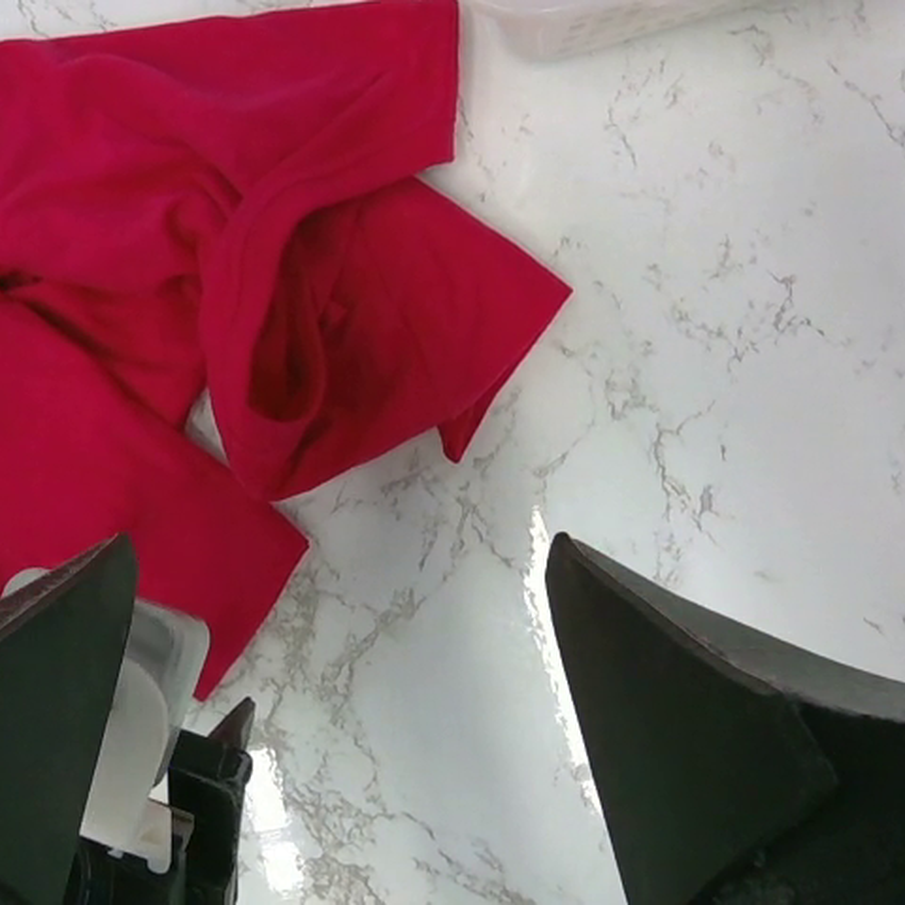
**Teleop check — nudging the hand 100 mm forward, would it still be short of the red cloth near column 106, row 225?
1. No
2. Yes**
2.

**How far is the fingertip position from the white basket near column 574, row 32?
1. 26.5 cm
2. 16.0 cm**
1.

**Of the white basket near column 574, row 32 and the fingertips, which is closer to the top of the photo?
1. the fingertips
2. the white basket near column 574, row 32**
2.

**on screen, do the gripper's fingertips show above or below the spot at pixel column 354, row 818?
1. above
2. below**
1.

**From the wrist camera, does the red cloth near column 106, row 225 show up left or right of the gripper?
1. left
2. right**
1.

